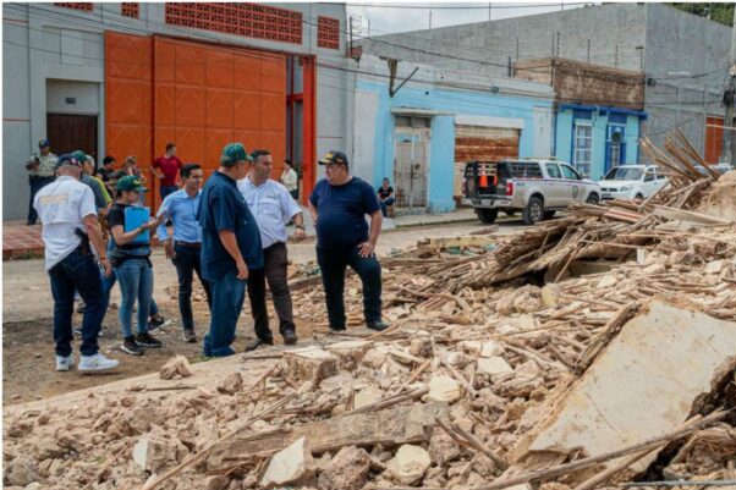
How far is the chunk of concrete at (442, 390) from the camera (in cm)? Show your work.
Edge pixels: (428, 390), (462, 390)
True span ~ 20.0 cm
Apparent span = 462 - 428 = 34 px
Focal length ~ 830 px
Depth = focal length * true span / apparent span = 830 * 20.0 / 34 = 488.2 cm
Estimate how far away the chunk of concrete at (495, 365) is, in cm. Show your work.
Edge pixels: (477, 368), (510, 366)
True span ~ 20.5 cm
Apparent span = sqrt((510 - 477)**2 + (368 - 366)**2) = 33 px
Depth = focal length * true span / apparent span = 830 * 20.5 / 33 = 515.6 cm
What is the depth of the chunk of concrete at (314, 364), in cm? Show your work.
Edge pixels: (282, 364), (339, 364)
True span ~ 35.7 cm
Apparent span = 339 - 282 = 57 px
Depth = focal length * true span / apparent span = 830 * 35.7 / 57 = 519.8 cm
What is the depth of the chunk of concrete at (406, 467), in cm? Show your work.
Edge pixels: (422, 447), (397, 482)
True span ~ 21.8 cm
Apparent span = sqrt((422 - 397)**2 + (482 - 447)**2) = 43 px
Depth = focal length * true span / apparent span = 830 * 21.8 / 43 = 420.8 cm
